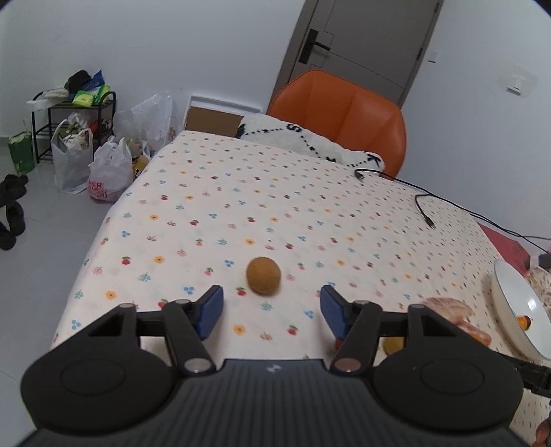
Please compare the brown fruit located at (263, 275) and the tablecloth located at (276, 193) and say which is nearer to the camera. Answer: the brown fruit
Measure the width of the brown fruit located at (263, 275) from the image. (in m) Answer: roughly 0.025 m
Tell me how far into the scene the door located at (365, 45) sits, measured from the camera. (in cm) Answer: roughly 122.4 cm
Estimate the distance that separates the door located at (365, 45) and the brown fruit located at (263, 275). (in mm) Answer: roughly 1691 mm
